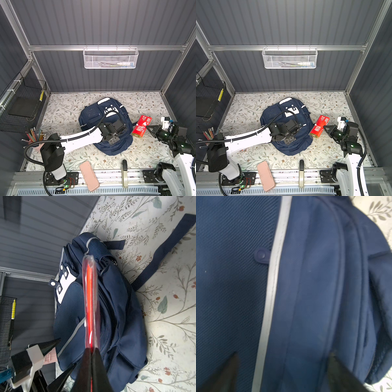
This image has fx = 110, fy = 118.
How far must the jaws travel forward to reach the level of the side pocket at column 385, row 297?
35mm
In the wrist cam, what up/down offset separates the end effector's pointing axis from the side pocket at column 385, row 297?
Up 34mm
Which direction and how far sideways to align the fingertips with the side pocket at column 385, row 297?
Right 108mm
